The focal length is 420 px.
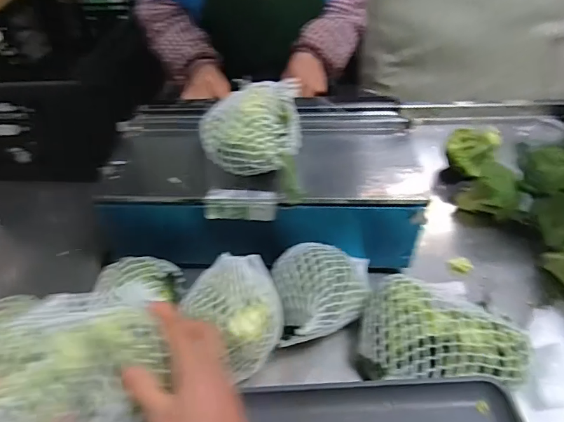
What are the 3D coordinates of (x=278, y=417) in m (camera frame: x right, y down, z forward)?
(-0.005, 0.198, 0.412)

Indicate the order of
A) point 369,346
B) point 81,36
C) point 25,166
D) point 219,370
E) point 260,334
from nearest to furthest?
point 219,370, point 260,334, point 369,346, point 25,166, point 81,36

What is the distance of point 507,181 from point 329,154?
12.70 inches

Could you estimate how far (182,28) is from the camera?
33.92 inches

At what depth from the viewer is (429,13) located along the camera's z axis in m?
1.67

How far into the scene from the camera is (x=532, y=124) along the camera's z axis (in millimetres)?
1119

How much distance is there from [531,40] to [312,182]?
1344mm

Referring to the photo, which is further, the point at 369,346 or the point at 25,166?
the point at 25,166

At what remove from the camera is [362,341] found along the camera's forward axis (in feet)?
1.93

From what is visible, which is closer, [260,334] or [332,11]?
[260,334]

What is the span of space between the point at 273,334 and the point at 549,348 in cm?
34.3

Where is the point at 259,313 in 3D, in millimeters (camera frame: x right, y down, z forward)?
(-29, 126, 520)

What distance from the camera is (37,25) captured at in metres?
1.11

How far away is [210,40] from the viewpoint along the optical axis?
884 mm

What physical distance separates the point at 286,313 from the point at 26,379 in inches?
13.14

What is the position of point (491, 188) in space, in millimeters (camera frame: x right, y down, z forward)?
(383, -42, 806)

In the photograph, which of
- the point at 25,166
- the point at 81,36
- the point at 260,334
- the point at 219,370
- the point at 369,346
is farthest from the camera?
the point at 81,36

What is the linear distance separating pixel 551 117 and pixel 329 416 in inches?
39.89

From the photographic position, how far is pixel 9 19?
3.387 ft

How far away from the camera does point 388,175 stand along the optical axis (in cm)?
75.4

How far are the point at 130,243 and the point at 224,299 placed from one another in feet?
0.83

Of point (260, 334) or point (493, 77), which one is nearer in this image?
point (260, 334)

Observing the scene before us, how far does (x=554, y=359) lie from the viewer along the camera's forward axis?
21.91 inches
